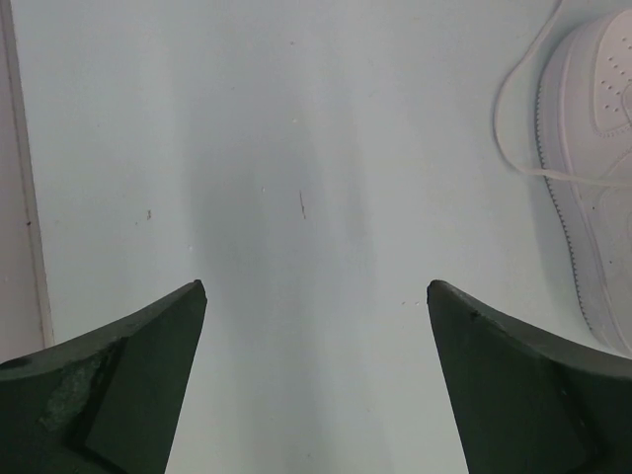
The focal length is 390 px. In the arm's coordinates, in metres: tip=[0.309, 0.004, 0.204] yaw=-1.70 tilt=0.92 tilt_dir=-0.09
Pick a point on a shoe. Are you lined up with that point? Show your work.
Shoe: pixel (585, 101)
Going straight down, the gripper lands at: (329, 267)
Gap right in the picture ≈ 0.198 m
Gap up in the picture ≈ 0.126 m
Picture right, in the arm's axes = (cos(yaw), sin(yaw)) = (cos(-1.70), sin(-1.70)) = (-0.129, -0.992)
Picture up, in the arm's axes = (-sin(yaw), cos(yaw)) = (0.992, -0.129)
Move = gap right · picture right + gap up · picture up = 0.198 · (-0.129, -0.992) + 0.126 · (0.992, -0.129) = (0.099, -0.213) m
New position = tip + move = (0.309, 0.004) + (0.099, -0.213) = (0.408, -0.209) m
Distance to move = √(0.099² + (-0.213)²) = 0.235 m
Lined up (within 0.02 m)? 0.235 ≥ 0.02, so no
